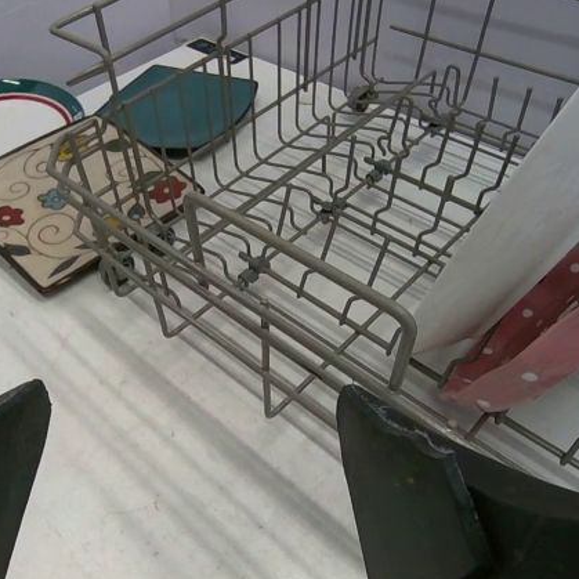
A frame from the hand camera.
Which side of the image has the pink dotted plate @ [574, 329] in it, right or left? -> right
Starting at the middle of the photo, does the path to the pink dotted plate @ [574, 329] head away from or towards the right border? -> towards
